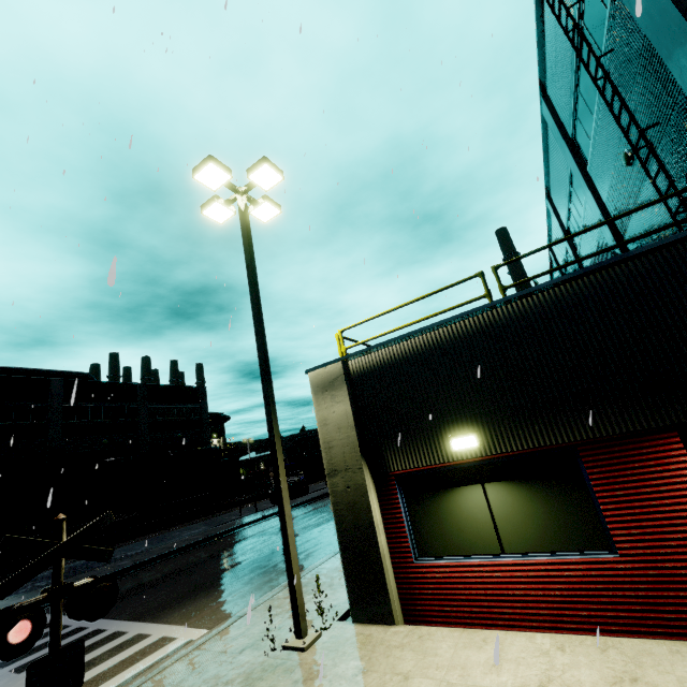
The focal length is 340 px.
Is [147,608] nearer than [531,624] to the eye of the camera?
No

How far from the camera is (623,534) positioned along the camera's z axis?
480 centimetres

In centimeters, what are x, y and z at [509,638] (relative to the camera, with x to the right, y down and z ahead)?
(242, 430, 501)

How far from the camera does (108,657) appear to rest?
25.5 ft

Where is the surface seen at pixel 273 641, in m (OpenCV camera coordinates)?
(-1.24, 5.27, 6.08)

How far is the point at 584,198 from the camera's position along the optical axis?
14.2 metres

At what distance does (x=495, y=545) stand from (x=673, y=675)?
2.24m

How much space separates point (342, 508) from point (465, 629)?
271 centimetres

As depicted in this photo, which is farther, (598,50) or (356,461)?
(598,50)

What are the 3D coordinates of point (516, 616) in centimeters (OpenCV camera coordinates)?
(267, 421, 529)

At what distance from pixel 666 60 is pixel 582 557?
27.4ft

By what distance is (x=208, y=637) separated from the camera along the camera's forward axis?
704cm

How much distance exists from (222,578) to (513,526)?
35.7 feet

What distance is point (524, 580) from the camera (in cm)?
531

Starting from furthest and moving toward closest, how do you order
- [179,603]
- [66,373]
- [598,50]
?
1. [66,373]
2. [179,603]
3. [598,50]

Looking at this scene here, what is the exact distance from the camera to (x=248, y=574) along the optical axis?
38.7ft

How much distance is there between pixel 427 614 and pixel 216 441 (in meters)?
64.5

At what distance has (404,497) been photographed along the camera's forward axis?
21.6ft

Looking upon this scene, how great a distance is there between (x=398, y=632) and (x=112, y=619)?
9.56 meters

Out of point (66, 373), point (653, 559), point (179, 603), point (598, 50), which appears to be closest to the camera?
point (653, 559)

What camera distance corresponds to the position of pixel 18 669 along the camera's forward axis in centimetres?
816

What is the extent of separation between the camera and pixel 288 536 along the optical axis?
652cm

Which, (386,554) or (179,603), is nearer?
(386,554)
